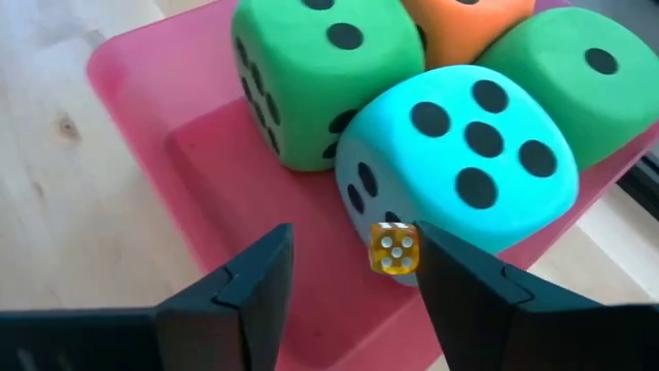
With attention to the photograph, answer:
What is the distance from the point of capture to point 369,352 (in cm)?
17.3

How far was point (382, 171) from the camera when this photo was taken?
138 mm

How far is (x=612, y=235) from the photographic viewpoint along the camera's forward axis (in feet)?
0.717

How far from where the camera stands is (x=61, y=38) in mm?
229

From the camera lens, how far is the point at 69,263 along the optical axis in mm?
173

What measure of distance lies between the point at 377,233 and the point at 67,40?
0.847 ft

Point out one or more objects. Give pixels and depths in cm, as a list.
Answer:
- pink tray (125, 71): 15.8 cm
- orange-red die (464, 25): 16.7 cm
- teal die (464, 144): 13.3 cm
- small yellow die (394, 248): 10.2 cm

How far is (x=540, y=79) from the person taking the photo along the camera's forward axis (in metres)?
0.156

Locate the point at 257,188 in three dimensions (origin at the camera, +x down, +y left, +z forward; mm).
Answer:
(2, 42, 202)

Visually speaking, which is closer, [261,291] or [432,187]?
[261,291]

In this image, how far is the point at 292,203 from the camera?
0.200 m

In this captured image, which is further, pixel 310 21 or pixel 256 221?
pixel 256 221

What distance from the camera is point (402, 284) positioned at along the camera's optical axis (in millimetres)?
188

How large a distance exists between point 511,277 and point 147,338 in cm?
6.5

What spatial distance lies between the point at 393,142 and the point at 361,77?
0.033m

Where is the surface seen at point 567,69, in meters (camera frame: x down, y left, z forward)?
(-0.054, -0.114, 0.158)

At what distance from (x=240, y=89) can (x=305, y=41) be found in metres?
0.095

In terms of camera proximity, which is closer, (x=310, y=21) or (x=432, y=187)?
(x=432, y=187)
